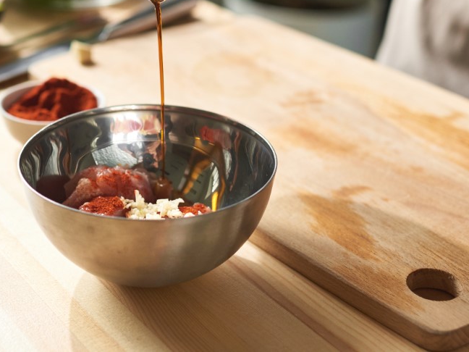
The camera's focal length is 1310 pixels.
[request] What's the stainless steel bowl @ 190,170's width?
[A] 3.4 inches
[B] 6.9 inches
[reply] [B] 6.9 inches
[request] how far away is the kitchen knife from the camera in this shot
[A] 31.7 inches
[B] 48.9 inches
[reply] [B] 48.9 inches
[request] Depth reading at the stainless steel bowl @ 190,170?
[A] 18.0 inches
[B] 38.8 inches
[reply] [B] 38.8 inches
